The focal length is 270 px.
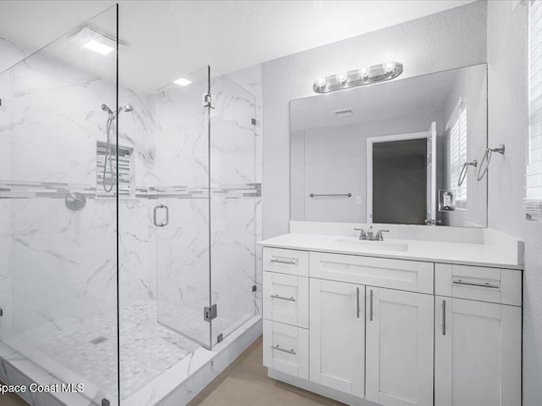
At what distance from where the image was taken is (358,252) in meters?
1.57

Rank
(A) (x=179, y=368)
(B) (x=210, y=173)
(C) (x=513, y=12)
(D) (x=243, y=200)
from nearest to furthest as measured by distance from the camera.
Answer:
(C) (x=513, y=12) < (A) (x=179, y=368) < (B) (x=210, y=173) < (D) (x=243, y=200)

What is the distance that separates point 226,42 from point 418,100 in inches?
60.9

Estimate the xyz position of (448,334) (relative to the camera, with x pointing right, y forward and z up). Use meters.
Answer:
(0.86, 1.36, -0.64)

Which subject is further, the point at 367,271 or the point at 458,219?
the point at 458,219

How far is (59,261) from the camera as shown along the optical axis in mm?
1501

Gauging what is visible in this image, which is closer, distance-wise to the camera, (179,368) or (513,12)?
(513,12)

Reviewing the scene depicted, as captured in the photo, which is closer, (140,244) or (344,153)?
(344,153)

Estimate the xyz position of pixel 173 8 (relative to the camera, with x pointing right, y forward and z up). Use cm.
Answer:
(-66, 180, 131)

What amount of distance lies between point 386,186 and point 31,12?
108 inches

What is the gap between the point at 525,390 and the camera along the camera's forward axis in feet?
3.97

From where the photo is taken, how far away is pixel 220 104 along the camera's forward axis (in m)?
2.18

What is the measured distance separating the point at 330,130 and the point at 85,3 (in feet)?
6.25

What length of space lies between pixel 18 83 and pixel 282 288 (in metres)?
2.27

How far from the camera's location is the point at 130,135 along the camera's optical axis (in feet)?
9.45

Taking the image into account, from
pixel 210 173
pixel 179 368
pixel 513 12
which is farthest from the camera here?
pixel 210 173

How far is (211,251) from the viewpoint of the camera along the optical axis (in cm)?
209

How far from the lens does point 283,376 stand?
1.85 metres

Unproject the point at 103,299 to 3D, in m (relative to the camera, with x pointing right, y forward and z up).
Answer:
(-0.83, 1.31, -0.48)

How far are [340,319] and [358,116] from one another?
1.48m

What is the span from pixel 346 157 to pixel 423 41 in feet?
3.09

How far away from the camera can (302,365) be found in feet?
5.62

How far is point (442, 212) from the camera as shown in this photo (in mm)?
1907
